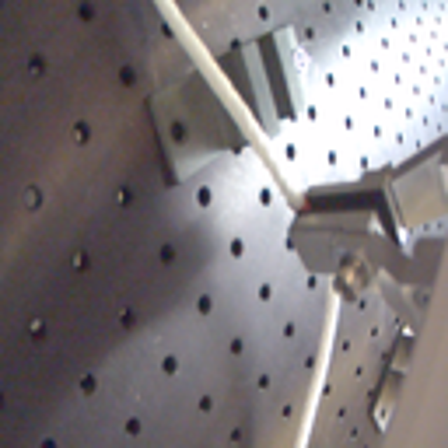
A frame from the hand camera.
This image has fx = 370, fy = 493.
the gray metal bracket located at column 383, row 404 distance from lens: 25.1 cm.
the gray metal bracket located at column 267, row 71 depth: 15.0 cm.
